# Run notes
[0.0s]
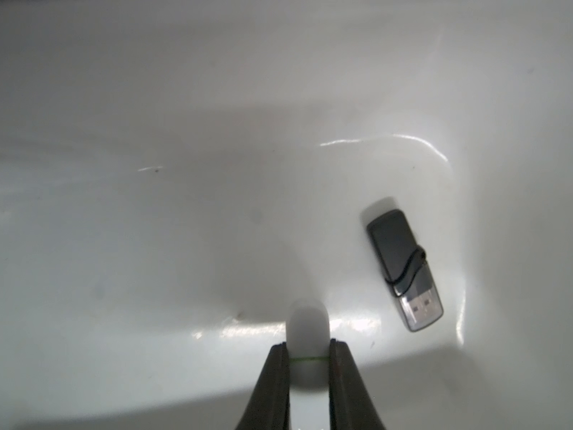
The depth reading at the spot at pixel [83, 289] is 10.3 centimeters.
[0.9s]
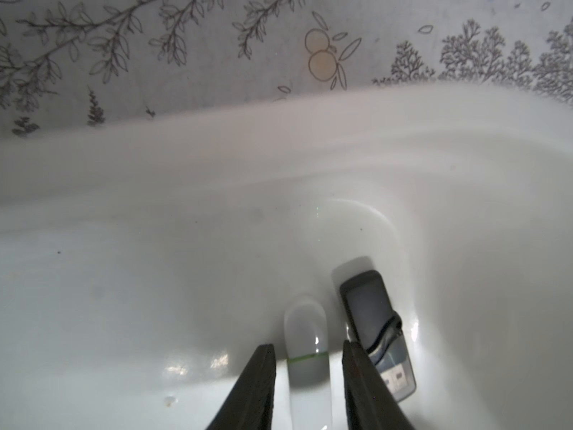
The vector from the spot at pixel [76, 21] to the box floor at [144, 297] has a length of 8.7 centimeters.
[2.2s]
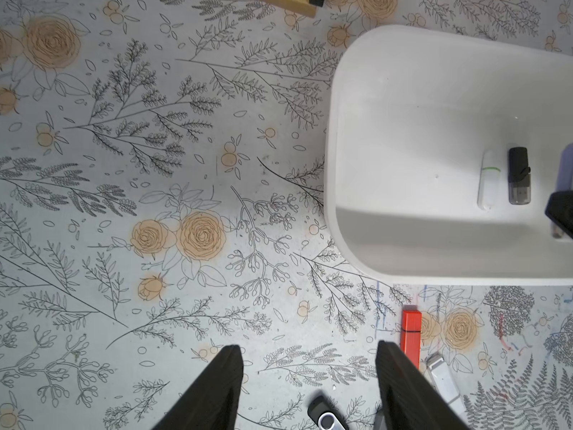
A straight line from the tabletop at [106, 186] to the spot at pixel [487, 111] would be 35.6 centimeters long.
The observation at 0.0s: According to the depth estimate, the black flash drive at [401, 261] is 10.4 centimeters from the camera.
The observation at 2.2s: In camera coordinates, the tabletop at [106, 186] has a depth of 20.4 centimeters.
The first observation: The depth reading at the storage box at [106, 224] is 9.8 centimeters.
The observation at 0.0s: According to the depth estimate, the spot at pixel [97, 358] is 10.9 centimeters from the camera.
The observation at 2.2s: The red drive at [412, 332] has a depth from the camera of 21.9 centimeters.
